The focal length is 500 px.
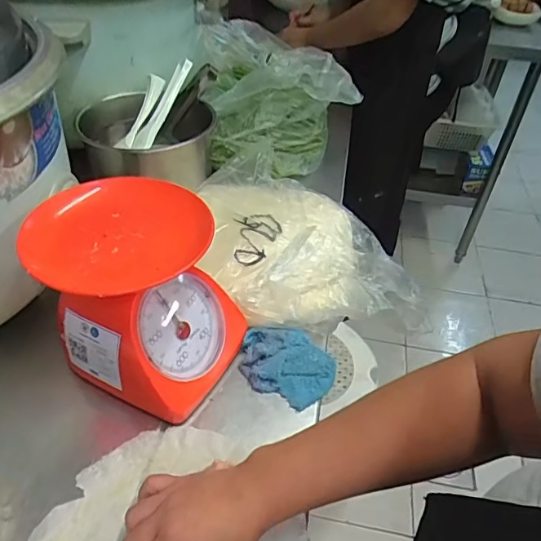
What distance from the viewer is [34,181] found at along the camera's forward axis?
498 mm

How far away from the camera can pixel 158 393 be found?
45.9 cm

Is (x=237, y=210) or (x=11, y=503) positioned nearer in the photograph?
(x=11, y=503)

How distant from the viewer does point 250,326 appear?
55.4 cm

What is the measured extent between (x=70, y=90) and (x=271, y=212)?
36.7 centimetres

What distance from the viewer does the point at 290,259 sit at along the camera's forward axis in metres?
0.61

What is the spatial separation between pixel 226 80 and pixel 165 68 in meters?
0.12

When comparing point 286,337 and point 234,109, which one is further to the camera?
point 234,109

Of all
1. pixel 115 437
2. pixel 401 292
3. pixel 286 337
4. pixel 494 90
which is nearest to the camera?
pixel 115 437

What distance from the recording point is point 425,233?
7.043ft

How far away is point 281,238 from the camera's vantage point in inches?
25.34

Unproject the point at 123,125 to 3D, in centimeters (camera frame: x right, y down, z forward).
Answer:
(-22.5, -22.2, 76.7)

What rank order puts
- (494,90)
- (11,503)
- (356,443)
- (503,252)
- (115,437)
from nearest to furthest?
1. (356,443)
2. (11,503)
3. (115,437)
4. (494,90)
5. (503,252)

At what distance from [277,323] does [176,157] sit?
0.29 meters

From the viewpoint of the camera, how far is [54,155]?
0.54 m

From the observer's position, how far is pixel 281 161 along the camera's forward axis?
82.0 centimetres

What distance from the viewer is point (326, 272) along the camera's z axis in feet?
1.95

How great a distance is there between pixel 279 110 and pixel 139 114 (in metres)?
0.22

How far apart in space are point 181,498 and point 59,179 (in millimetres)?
358

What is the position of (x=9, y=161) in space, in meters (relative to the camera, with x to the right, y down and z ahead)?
(-0.237, -0.099, 0.454)

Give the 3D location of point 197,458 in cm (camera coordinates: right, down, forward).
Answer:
(-6.7, 17.1, 45.5)

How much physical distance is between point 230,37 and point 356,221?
0.42 metres

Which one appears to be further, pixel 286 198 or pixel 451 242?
pixel 451 242
